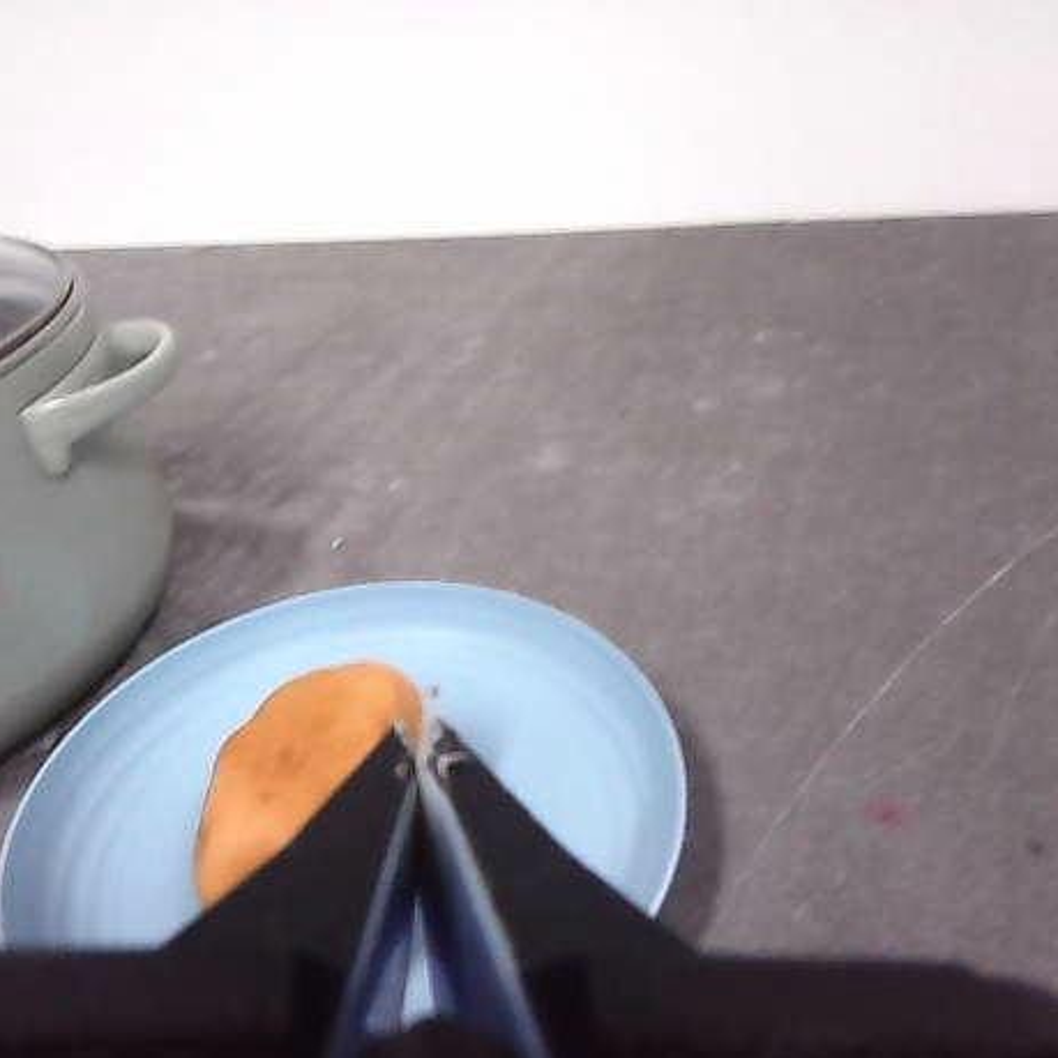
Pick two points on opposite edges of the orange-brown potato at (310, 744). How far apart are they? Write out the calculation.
Real size ≈ 7.2 cm
Edges: (199, 833), (399, 673)
Apparent size = sqrt((399 - 199)^2 + (833 - 673)^2) = 256 px
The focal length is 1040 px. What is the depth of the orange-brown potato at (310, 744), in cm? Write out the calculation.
Distance from the camera = focal length * real size / apparent size = 1040 * 7.2 / 256 = 29.2 cm
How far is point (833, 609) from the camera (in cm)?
37.4
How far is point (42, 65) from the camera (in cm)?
86.4
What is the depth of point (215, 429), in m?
0.585
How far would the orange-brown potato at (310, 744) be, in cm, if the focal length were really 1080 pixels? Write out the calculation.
Distance from the camera = focal length * real size / apparent size = 1080 * 7.2 / 256 = 30.4 cm
